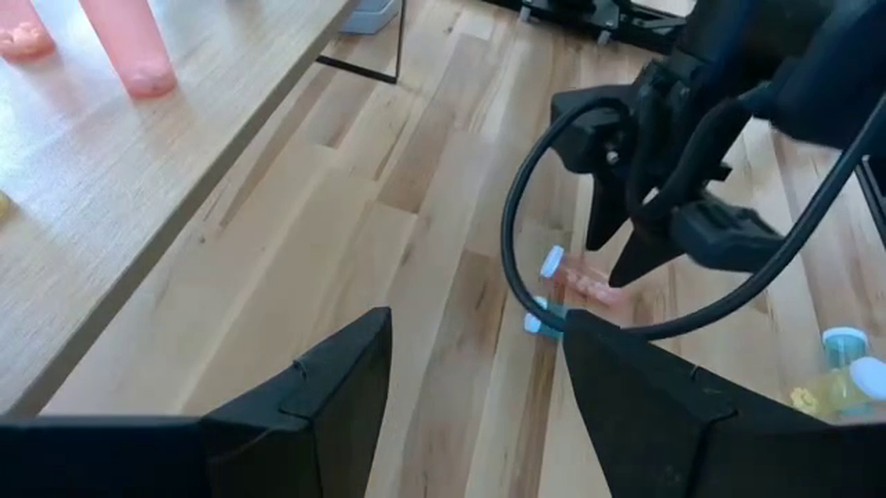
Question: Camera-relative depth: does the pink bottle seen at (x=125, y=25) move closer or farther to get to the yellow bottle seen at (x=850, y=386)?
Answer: Farther.

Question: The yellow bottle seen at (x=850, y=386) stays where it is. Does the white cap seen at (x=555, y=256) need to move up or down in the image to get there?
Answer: Down.

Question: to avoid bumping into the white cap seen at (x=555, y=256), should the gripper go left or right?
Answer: Left.

